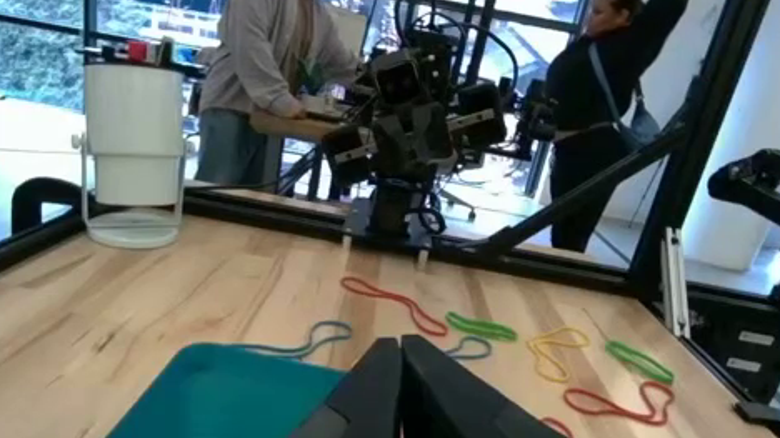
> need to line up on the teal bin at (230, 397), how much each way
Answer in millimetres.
89mm left and 138mm down.
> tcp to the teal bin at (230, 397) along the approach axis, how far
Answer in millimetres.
195mm.
